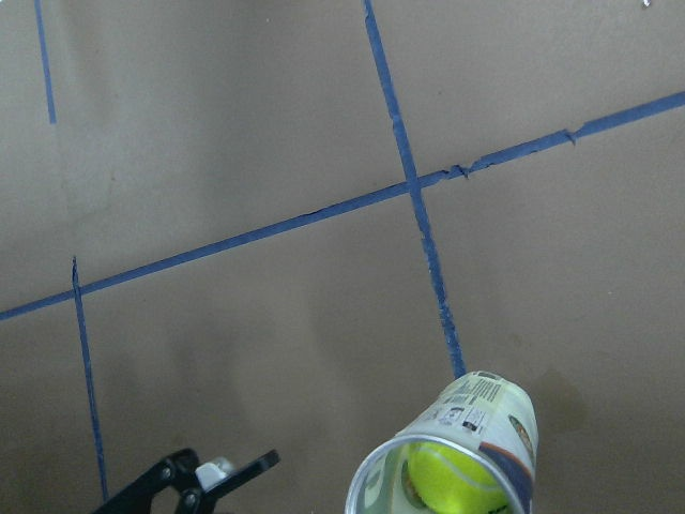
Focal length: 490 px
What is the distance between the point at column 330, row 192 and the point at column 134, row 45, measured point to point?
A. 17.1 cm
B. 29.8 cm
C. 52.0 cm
B
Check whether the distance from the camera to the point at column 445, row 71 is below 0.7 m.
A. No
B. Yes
B
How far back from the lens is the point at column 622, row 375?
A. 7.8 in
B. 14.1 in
B
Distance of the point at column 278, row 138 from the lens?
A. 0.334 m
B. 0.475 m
B
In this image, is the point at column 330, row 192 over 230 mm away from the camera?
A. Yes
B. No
A
